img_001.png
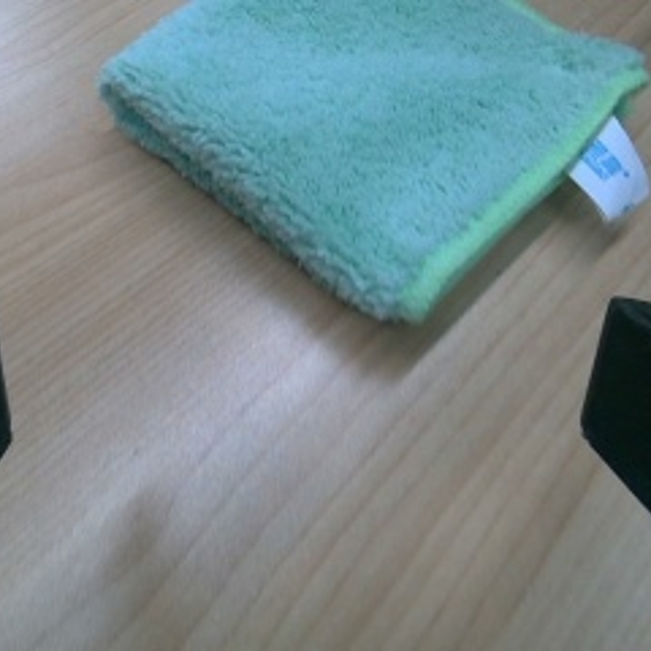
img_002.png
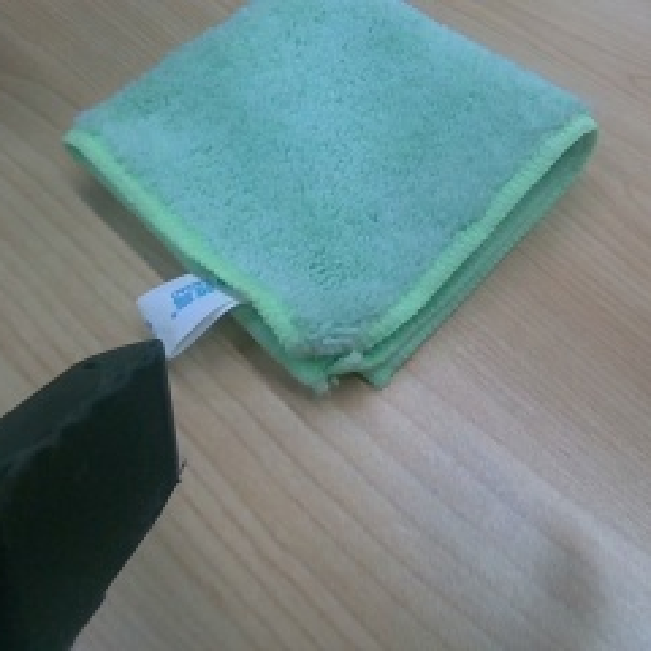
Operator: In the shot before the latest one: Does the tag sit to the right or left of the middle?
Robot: right
